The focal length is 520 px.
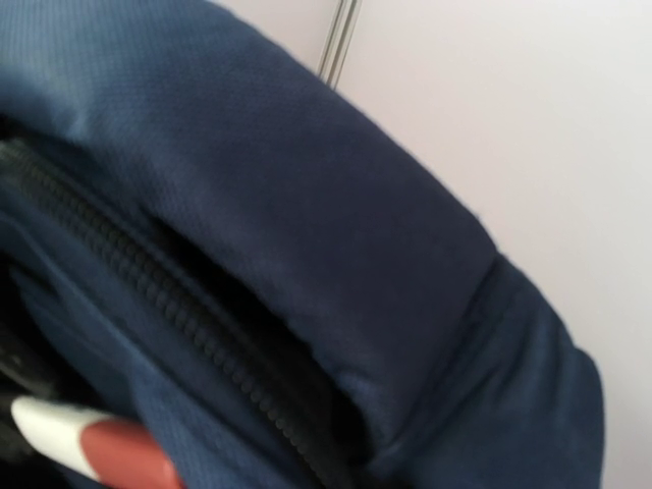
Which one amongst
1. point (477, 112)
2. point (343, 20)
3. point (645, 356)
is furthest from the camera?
point (343, 20)

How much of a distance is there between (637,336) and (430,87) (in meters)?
0.43

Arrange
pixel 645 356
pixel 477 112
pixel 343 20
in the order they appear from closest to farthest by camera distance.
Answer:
pixel 645 356, pixel 477 112, pixel 343 20

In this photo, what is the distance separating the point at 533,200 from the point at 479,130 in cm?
12.3

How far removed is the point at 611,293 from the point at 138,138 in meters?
0.52

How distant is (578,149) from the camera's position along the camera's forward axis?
0.51m

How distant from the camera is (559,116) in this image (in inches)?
20.75

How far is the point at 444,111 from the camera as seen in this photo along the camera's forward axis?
2.258 feet

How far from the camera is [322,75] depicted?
946 mm

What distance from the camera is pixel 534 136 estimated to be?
22.02 inches

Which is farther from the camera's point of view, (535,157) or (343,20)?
(343,20)

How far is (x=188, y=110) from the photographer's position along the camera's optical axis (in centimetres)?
7.2

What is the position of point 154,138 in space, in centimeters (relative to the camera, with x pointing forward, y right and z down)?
(7.2, -2.4, -1.6)

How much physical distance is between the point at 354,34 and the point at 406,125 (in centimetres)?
23.2

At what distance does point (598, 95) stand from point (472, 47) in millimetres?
202

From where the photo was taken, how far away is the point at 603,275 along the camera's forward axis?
1.613 ft

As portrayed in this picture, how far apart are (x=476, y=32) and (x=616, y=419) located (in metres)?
0.49

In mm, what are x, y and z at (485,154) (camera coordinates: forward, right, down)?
(628, 204, -117)

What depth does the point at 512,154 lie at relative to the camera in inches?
23.20

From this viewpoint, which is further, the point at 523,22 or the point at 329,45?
the point at 329,45

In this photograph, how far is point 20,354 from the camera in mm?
107

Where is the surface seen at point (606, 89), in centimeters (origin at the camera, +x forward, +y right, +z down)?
(47.3, 28.7, -16.0)

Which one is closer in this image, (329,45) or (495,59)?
(495,59)
